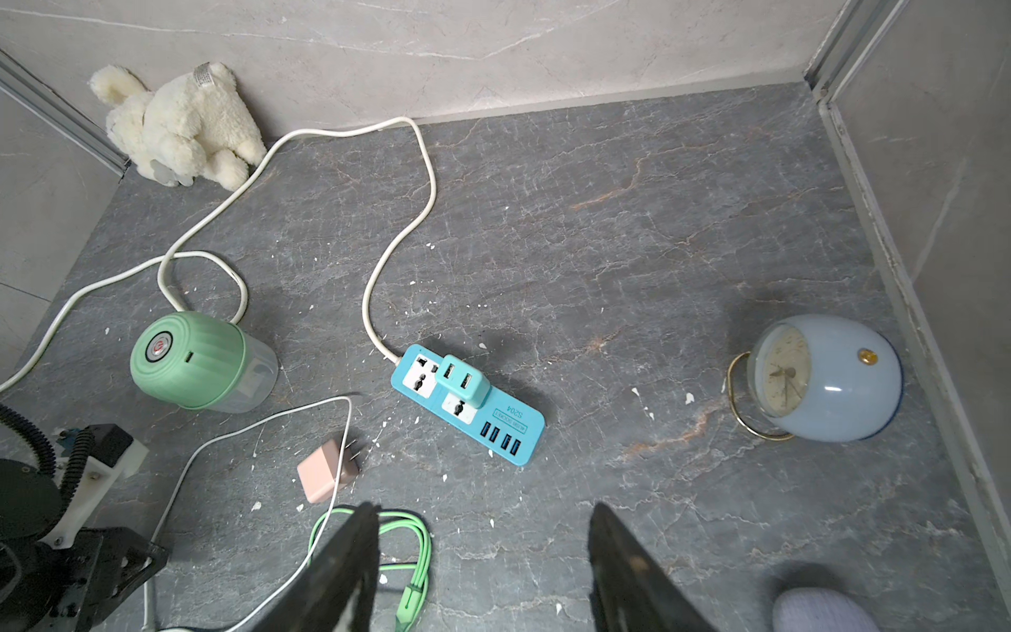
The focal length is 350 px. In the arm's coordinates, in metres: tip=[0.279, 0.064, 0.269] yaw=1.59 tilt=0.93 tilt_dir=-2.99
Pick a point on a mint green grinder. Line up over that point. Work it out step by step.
Mint green grinder: pixel (198, 363)
Going straight down, the gripper lands at: (537, 507)
Offset right in the image ≈ -0.304 m
Offset up in the image ≈ 0.110 m
Image right, in the arm's axes = (cos(yaw), sin(yaw)) = (cos(1.59), sin(1.59)) = (-0.019, 1.000)
Image up, in the arm's axes = (-sin(yaw), cos(yaw)) = (-1.000, -0.019)
Move = offset right · image right + offset up · image up = -0.304 · (-0.019, 1.000) + 0.110 · (-1.000, -0.019) = (-0.104, -0.306) m
New position = tip + move = (0.279, 0.064) + (-0.104, -0.306) = (0.175, -0.242) m
Distance to move = √((-0.104)² + (-0.306)²) = 0.323 m
Already lined up (within 0.02 m)? 0.323 ≥ 0.02, so no
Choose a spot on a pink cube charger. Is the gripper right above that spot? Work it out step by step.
Pink cube charger: pixel (317, 470)
Going straight down, the gripper lands at: (537, 507)
Offset right in the image ≈ -0.212 m
Offset up in the image ≈ 0.028 m
Image right, in the arm's axes = (cos(yaw), sin(yaw)) = (cos(1.59), sin(1.59)) = (-0.019, 1.000)
Image up, in the arm's axes = (-sin(yaw), cos(yaw)) = (-1.000, -0.019)
Move = offset right · image right + offset up · image up = -0.212 · (-0.019, 1.000) + 0.028 · (-1.000, -0.019) = (-0.024, -0.213) m
New position = tip + move = (0.279, 0.064) + (-0.024, -0.213) = (0.255, -0.149) m
Distance to move = √((-0.024)² + (-0.213)²) = 0.214 m
Lined up (within 0.02 m)? 0.214 ≥ 0.02, so no
